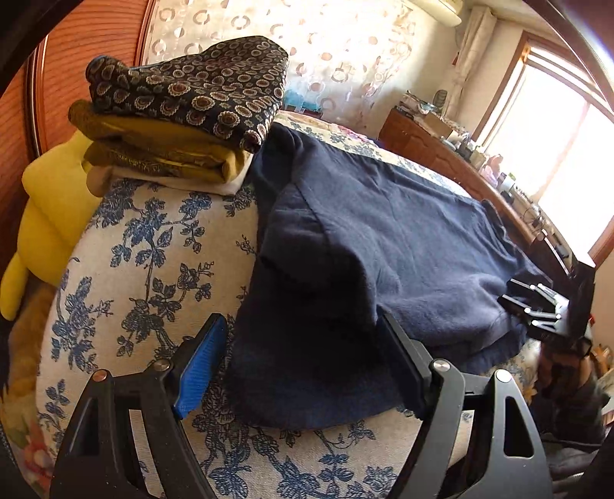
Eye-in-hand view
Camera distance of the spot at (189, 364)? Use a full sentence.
The spot at (189, 364) has a depth from the camera of 73 mm.
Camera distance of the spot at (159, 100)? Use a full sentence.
The spot at (159, 100) has a depth from the camera of 119 mm.
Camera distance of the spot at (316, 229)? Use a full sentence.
The spot at (316, 229) has a depth from the camera of 119 mm.
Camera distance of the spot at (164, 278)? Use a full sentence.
The spot at (164, 278) has a depth from the camera of 128 mm.
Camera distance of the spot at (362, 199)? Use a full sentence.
The spot at (362, 199) has a depth from the camera of 219 mm.
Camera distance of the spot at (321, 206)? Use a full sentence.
The spot at (321, 206) has a depth from the camera of 151 mm.
